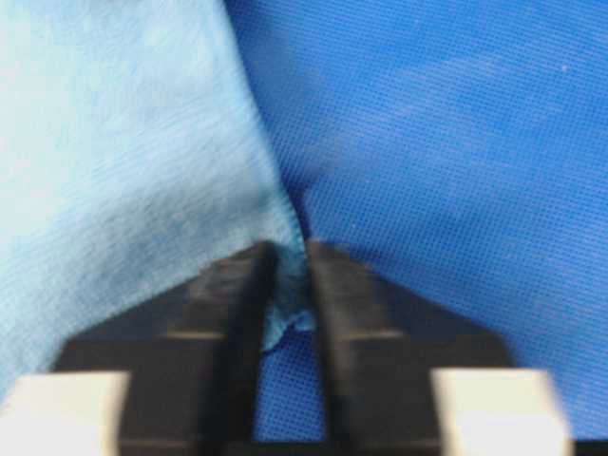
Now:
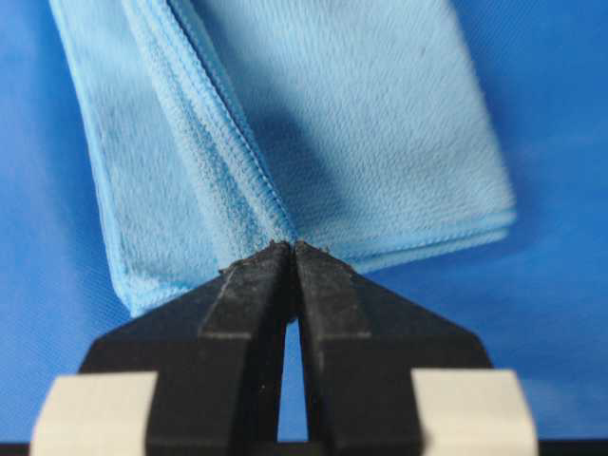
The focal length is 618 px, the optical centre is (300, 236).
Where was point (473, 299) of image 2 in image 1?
out of view
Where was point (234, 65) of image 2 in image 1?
out of view
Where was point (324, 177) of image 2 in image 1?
out of view
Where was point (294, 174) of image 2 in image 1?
out of view
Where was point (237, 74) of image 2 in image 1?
out of view
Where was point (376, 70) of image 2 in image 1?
out of view
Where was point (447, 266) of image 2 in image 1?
out of view
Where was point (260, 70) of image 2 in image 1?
out of view
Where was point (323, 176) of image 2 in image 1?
out of view
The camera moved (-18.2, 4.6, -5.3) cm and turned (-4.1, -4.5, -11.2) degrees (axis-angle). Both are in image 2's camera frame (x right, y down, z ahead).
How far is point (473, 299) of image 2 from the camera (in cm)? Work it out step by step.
Same point in image 1: out of view, so can't triangulate
Estimated depth ≈ 20.6 cm
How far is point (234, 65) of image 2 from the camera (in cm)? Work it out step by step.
Same point in image 1: out of view, so can't triangulate
Estimated depth ≈ 19.8 cm
